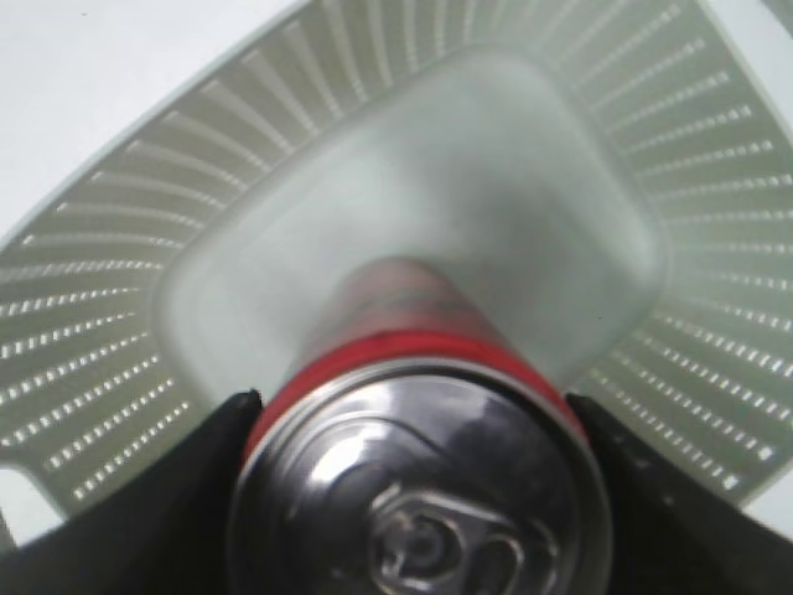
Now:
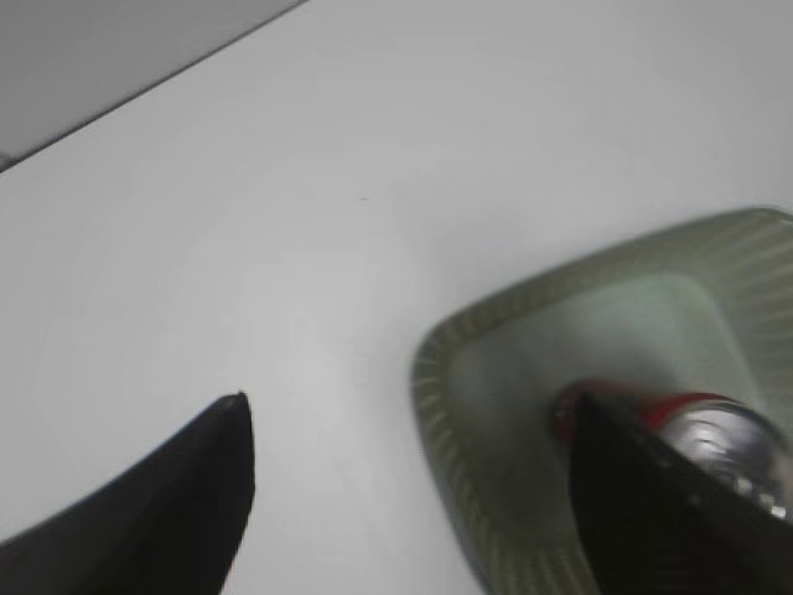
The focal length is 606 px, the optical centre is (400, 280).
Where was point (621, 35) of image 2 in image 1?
out of view
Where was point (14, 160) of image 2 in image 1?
out of view
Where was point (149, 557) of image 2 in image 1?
on the gripper
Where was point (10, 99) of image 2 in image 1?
out of view
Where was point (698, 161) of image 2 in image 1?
out of view
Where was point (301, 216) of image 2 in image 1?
out of view
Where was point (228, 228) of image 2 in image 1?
out of view
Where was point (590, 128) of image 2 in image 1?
out of view
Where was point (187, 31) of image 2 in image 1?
out of view
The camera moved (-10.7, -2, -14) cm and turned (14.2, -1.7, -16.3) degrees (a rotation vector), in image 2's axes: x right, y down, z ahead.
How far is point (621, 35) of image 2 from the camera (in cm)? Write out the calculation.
Match in image 1: out of view, so can't triangulate
Depth ≈ 38.9 cm
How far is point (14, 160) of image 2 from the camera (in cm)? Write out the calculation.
Match in image 1: out of view, so can't triangulate
Depth ≈ 38.4 cm
